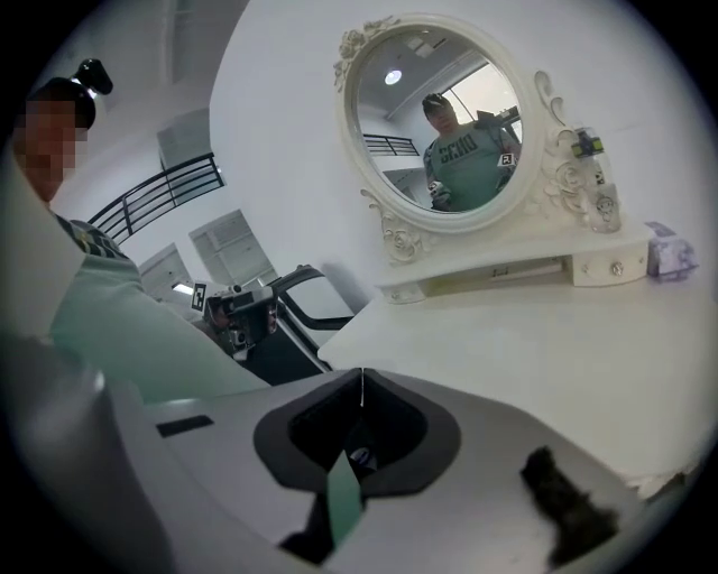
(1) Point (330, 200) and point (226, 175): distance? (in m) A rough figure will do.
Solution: 2.20 m
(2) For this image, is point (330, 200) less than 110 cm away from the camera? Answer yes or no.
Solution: yes
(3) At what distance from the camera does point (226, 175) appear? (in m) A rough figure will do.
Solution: 1.66 m
